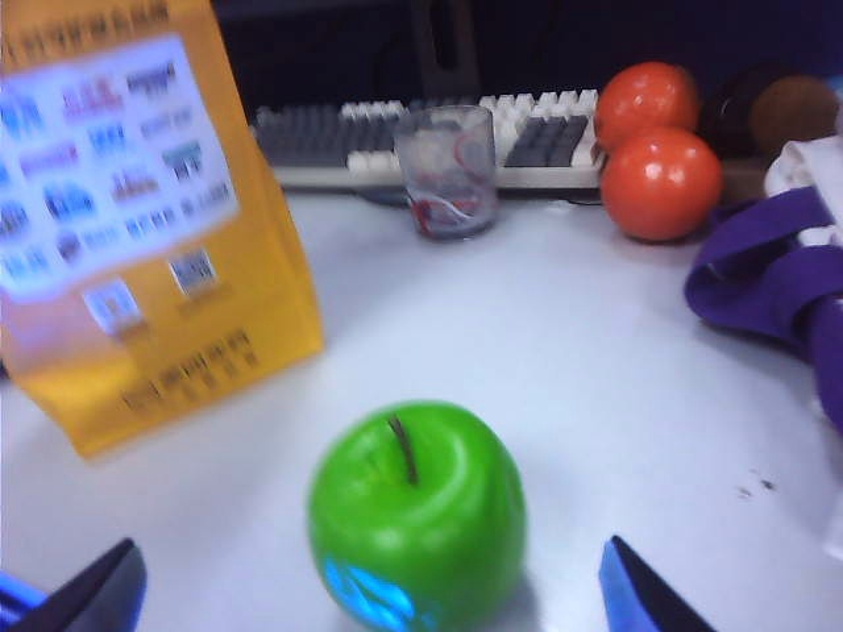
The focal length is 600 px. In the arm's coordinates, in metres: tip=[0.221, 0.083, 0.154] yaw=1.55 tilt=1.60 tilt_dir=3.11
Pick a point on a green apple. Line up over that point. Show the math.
Green apple: pixel (415, 514)
Spot straight below the gripper: below the picture
Error right in the picture ≈ -0.008 m
Error up in the picture ≈ 0.066 m
Picture right, in the arm's axes = (cos(yaw), sin(yaw)) = (cos(1.55), sin(1.55)) = (0.021, 1.000)
Picture up, in the arm's axes = (-sin(yaw), cos(yaw)) = (-1.000, 0.021)
Move = error right × picture right + error up × picture up = -0.008 × (0.021, 1.000) + 0.066 × (-1.000, 0.021) = (-0.066, -0.007) m
New position = tip + move = (0.221, 0.083) + (-0.066, -0.007) = (0.155, 0.076) m
Length of the move = √((-0.066)² + (-0.007)²) = 0.066 m
Lined up before moving (within 0.02 m)? 0.066 ≥ 0.02, so no
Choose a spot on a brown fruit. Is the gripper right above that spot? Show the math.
Brown fruit: pixel (794, 112)
Spot straight below the gripper: below the picture
Error right in the picture ≈ 0.237 m
Error up in the picture ≈ 0.342 m
Picture right, in the arm's axes = (cos(yaw), sin(yaw)) = (cos(1.55), sin(1.55)) = (0.021, 1.000)
Picture up, in the arm's axes = (-sin(yaw), cos(yaw)) = (-1.000, 0.021)
Move = error right × picture right + error up × picture up = 0.237 × (0.021, 1.000) + 0.342 × (-1.000, 0.021) = (-0.337, 0.244) m
New position = tip + move = (0.221, 0.083) + (-0.337, 0.244) = (-0.116, 0.327) m
Length of the move = √((-0.337)² + 0.244²) = 0.416 m
Lined up (within 0.02 m)? 0.416 ≥ 0.02, so no
